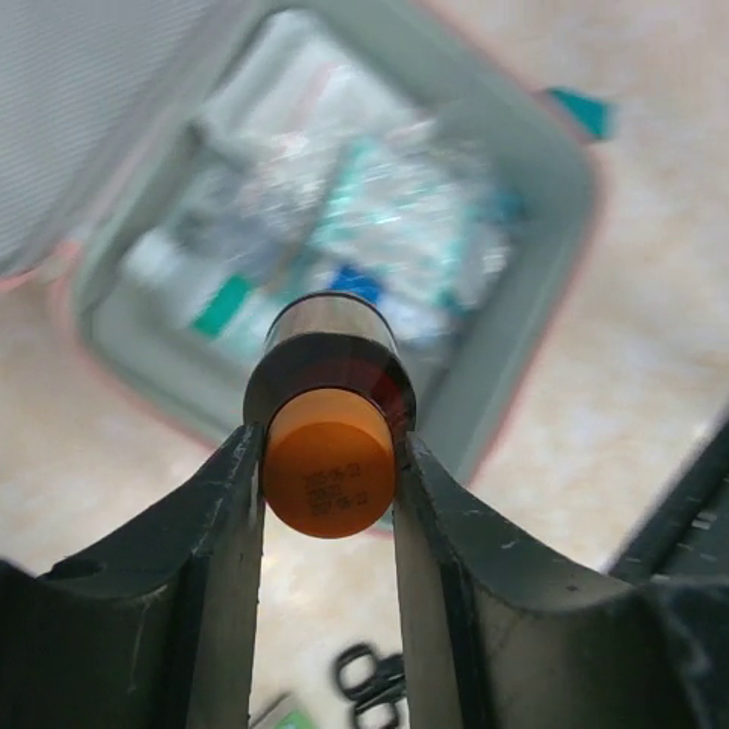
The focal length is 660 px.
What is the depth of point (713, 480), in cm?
51.1
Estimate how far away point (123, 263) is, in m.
0.360
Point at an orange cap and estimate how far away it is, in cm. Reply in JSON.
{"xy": [331, 459], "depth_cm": 13.4}
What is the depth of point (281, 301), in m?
0.378
